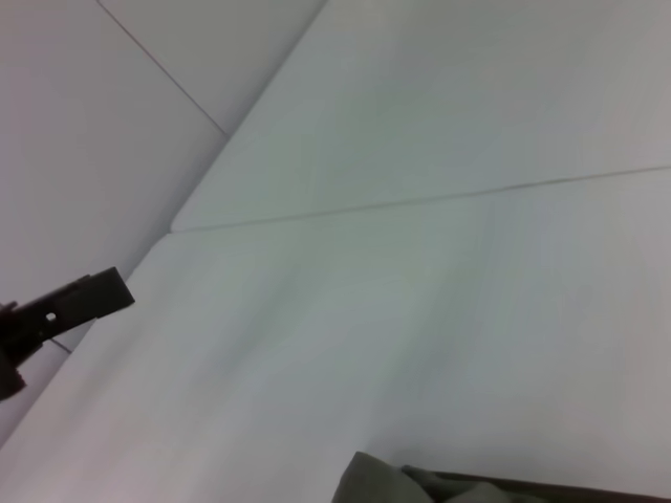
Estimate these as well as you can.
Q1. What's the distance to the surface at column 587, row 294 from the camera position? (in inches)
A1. 14.5 inches

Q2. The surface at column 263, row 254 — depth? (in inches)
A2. 26.1 inches

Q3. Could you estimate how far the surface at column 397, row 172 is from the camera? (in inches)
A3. 23.4 inches

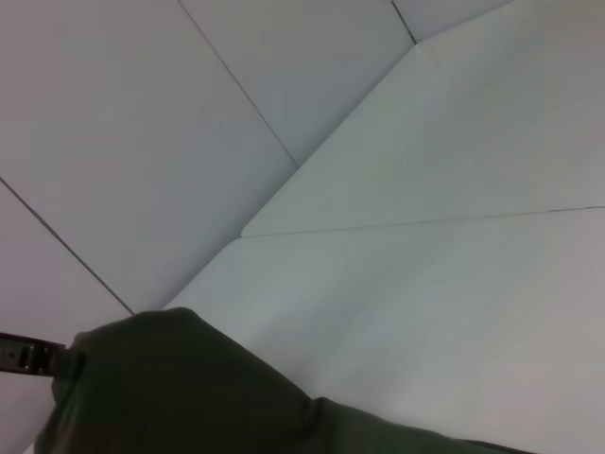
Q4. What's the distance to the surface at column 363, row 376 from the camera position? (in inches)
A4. 18.3 inches

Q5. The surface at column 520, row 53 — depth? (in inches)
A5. 32.1 inches

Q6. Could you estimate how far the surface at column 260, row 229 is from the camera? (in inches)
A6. 36.1 inches

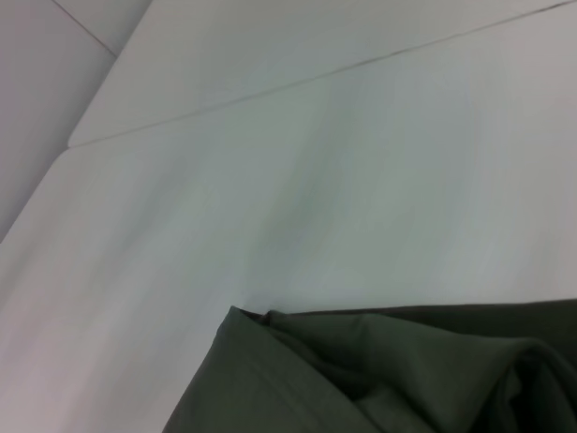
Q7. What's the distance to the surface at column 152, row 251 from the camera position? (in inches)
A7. 20.4 inches

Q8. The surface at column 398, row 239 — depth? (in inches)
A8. 13.2 inches

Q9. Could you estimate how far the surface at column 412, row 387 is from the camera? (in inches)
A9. 10.5 inches

